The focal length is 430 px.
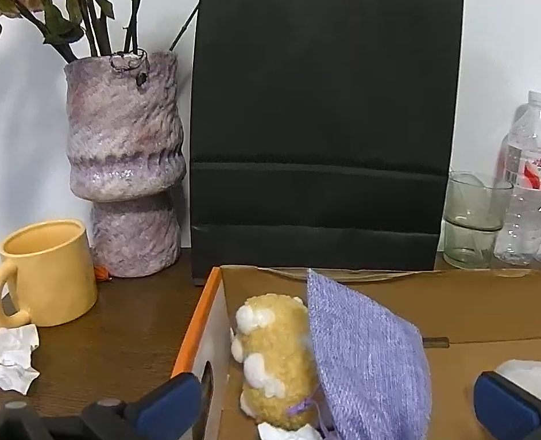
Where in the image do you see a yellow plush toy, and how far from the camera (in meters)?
(278, 363), 0.237 meters

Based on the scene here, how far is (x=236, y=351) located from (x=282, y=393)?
0.229ft

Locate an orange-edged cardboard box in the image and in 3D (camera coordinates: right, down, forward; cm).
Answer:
(485, 305), at (17.9, 7.0, 32.2)

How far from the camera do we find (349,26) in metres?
0.372

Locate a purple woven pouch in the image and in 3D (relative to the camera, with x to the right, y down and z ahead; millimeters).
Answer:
[370, 374], at (53, 83, 217)

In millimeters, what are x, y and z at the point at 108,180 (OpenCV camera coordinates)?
(-165, -43, 414)

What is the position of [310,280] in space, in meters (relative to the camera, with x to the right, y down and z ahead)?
(0.022, 0.033, 0.235)

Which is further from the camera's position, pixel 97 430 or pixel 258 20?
pixel 258 20

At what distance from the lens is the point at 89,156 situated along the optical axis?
0.407m

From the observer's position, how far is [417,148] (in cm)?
39.2

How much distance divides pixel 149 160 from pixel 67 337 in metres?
0.191

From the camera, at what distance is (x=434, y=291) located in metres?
0.320

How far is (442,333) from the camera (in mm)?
332

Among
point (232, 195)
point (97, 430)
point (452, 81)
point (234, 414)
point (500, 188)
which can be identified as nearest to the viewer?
point (97, 430)

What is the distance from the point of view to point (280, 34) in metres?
0.380

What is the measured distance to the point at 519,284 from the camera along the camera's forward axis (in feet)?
1.031

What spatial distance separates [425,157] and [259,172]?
160 mm

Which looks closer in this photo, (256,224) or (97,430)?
(97,430)

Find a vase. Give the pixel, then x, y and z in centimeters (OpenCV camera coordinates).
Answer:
(126, 173), at (-14.6, -4.9, 41.5)

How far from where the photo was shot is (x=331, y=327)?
0.728 ft

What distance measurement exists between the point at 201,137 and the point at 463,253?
332 mm

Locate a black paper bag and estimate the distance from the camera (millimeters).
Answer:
(324,127), 400 millimeters

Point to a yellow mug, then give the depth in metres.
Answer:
(45, 274), 0.356 metres
